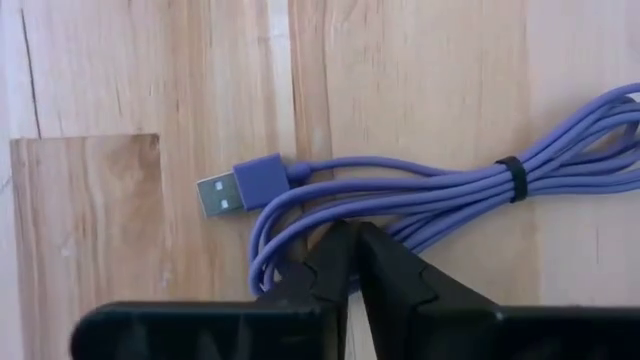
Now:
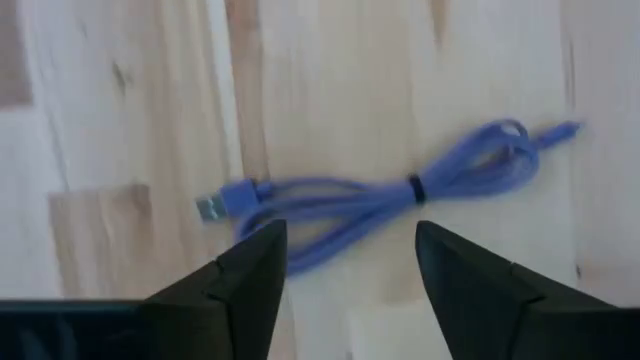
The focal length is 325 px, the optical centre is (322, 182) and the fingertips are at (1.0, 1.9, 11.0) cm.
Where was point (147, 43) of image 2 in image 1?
out of view
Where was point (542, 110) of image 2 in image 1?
out of view
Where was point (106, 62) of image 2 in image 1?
out of view
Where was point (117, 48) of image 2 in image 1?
out of view
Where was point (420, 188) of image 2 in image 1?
[522, 176]
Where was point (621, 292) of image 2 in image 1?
out of view
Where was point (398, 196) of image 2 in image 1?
[494, 185]
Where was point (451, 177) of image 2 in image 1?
[562, 163]
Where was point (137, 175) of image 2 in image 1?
[143, 122]
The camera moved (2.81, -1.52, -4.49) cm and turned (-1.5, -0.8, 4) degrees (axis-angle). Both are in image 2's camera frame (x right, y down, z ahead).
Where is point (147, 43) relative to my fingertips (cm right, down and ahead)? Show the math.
Match in image 1: out of view, so can't triangulate
Depth ≈ 15.1 cm
Right of the camera ≈ -8.2 cm
Down from the camera ≈ -6.6 cm
From the fingertips = (right, down, depth) − fingertips = (-8.2, -6.6, 15.1) − (1.0, 1.9, 11.0) = (-9.2, -8.5, 4.1) cm
Is that point where the fingertips would close? no
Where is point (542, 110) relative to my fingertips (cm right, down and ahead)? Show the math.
Match in image 1: out of view, so can't triangulate
Depth ≈ 18.6 cm
Right of the camera ≈ 12.8 cm
Down from the camera ≈ -4.2 cm
From the fingertips = (right, down, depth) − fingertips = (12.8, -4.2, 18.6) − (1.0, 1.9, 11.0) = (11.8, -6.1, 7.6) cm
Is that point where the fingertips would close? no
